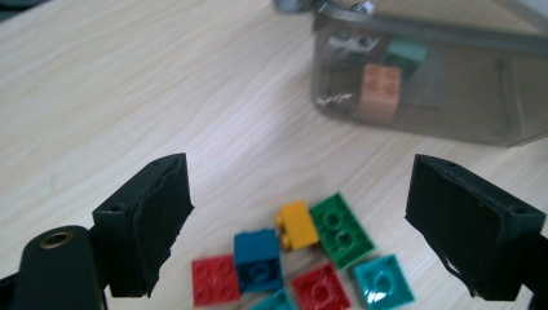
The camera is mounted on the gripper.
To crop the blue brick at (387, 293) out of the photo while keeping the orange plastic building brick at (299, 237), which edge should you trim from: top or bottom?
Bottom
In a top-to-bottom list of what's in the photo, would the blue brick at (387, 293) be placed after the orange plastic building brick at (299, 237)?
Yes
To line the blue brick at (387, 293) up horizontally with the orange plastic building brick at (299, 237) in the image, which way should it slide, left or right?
Left
